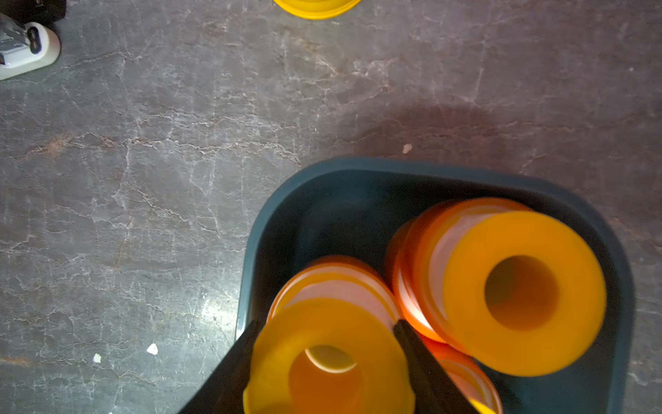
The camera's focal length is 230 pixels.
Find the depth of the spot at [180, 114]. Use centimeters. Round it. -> 18 centimeters
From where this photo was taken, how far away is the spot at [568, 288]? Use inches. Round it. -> 3 inches
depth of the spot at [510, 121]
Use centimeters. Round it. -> 16 centimeters
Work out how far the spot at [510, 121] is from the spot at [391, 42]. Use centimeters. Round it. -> 10 centimeters
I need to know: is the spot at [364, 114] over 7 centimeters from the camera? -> yes
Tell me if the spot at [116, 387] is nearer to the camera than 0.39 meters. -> yes
